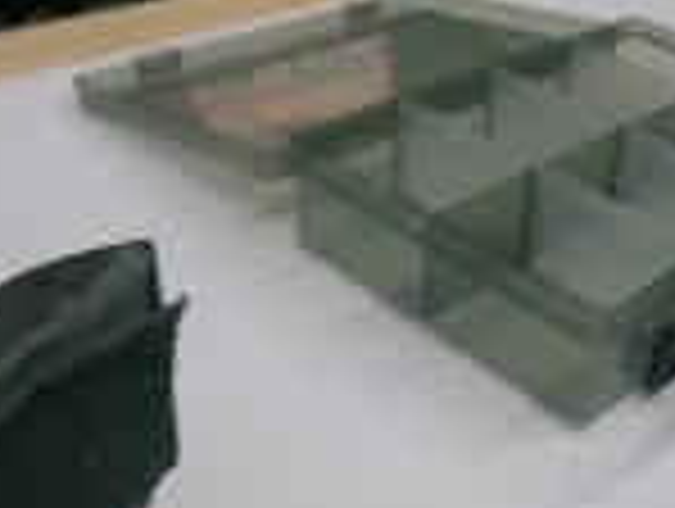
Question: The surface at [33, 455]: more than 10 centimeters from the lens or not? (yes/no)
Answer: no

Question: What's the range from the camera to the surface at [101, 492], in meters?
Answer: 0.079

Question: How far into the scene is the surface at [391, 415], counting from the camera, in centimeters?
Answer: 27.9

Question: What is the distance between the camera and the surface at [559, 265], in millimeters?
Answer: 316

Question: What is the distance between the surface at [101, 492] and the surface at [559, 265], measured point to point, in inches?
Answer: 10.0

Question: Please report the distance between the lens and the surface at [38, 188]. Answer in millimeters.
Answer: 381

